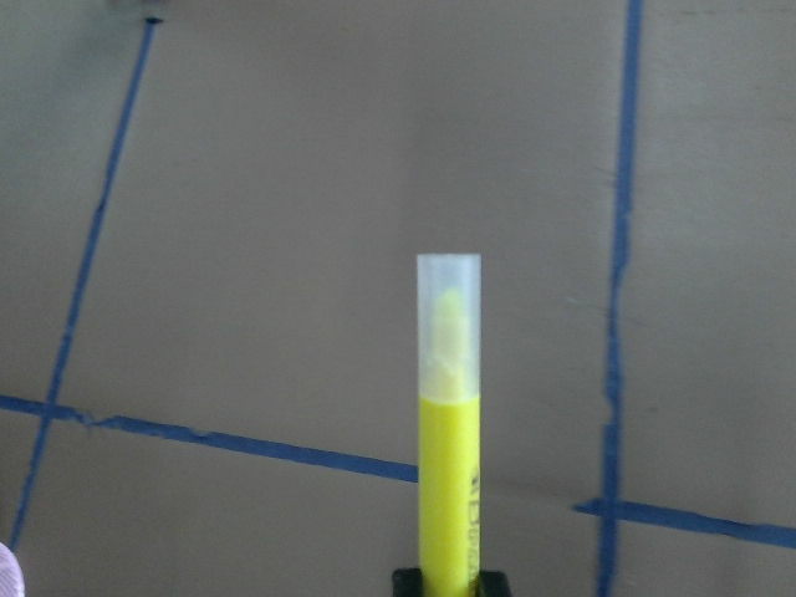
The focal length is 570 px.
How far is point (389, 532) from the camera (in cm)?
34.6
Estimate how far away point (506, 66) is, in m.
0.411
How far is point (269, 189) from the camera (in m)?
0.433
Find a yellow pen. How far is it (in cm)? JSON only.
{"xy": [449, 279], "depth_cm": 13.6}
